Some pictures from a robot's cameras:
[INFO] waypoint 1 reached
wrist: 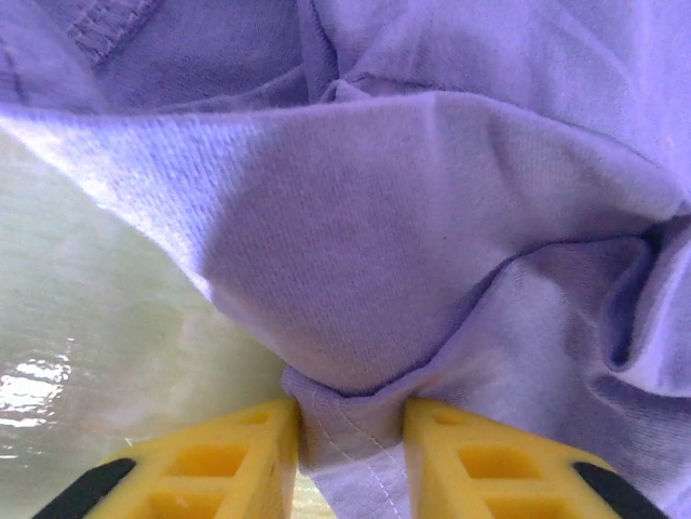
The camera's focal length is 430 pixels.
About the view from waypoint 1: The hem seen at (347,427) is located one centimetre from the end effector's fingertips.
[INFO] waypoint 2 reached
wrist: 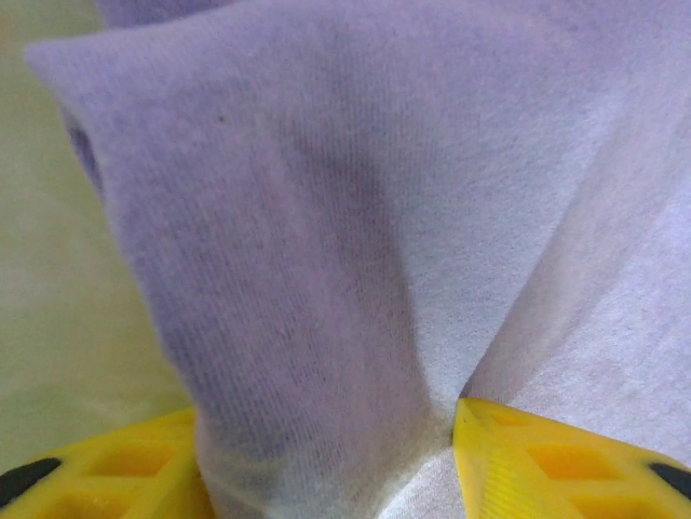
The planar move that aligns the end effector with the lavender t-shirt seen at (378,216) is one centimetre to the right and four centimetres up.
